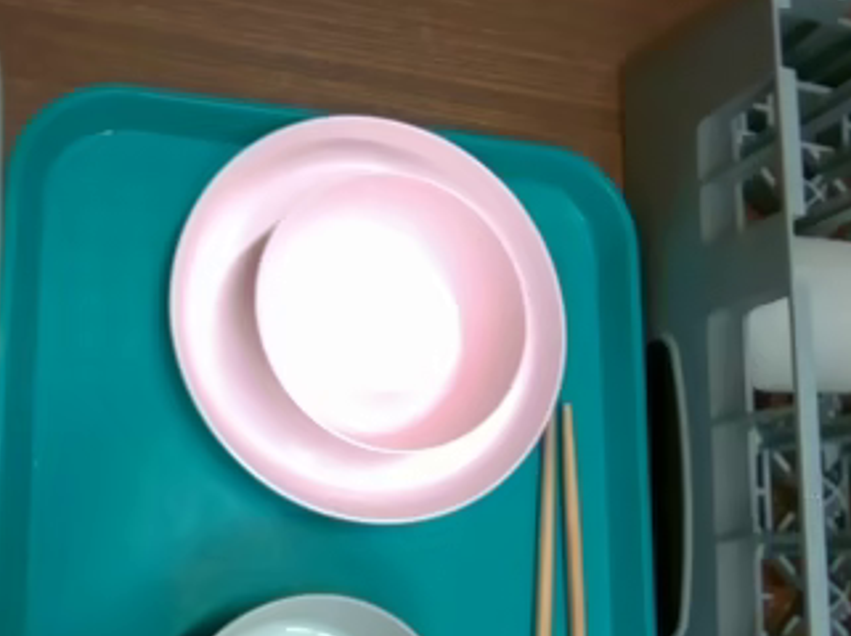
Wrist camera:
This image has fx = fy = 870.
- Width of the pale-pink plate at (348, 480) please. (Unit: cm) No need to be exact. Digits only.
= 18
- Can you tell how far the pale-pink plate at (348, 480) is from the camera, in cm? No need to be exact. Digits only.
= 38
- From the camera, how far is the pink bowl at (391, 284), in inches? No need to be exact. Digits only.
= 16
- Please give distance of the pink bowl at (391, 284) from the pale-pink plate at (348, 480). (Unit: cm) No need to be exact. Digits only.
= 9
